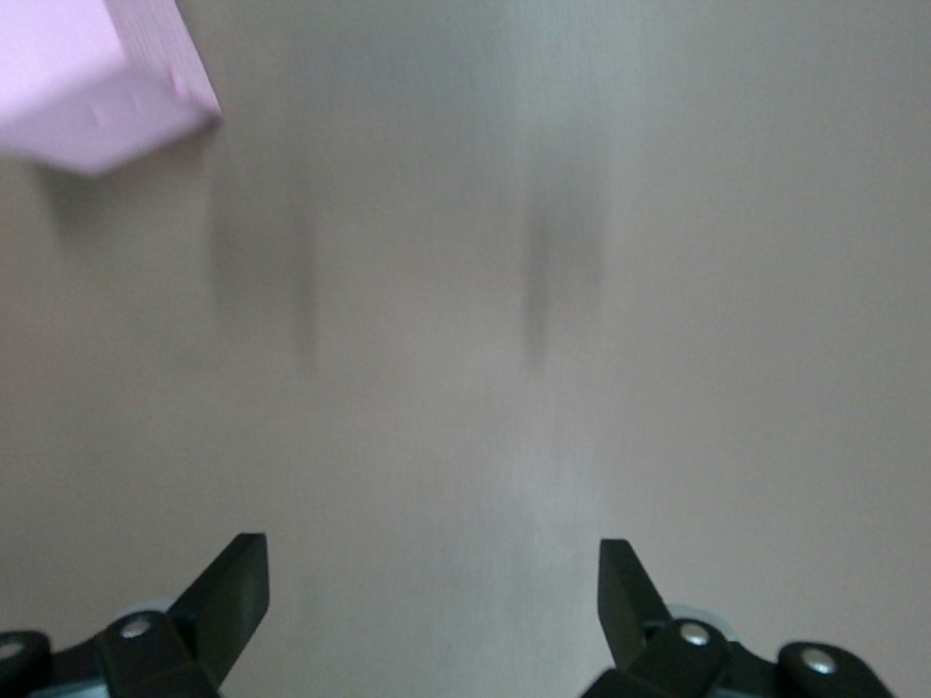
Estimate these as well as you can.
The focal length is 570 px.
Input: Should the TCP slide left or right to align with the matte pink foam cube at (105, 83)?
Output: left
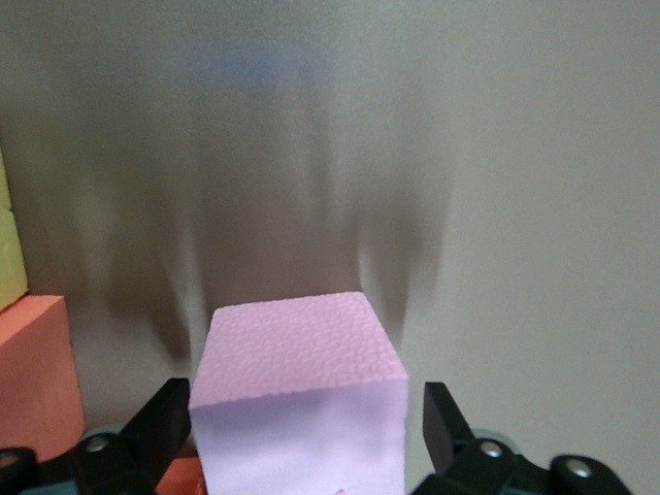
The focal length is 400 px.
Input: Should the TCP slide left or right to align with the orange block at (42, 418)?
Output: left
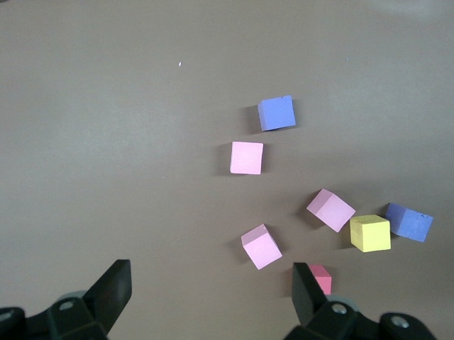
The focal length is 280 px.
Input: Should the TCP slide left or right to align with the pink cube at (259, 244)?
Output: right
